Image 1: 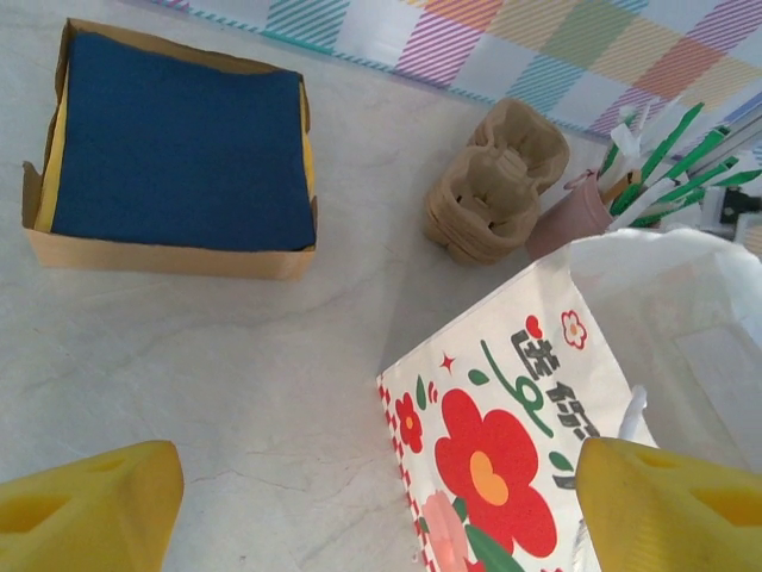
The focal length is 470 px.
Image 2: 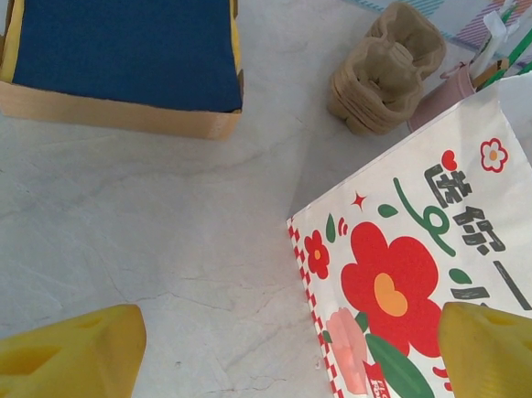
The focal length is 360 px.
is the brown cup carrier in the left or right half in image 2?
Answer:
Right.
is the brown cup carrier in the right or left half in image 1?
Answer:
Right.
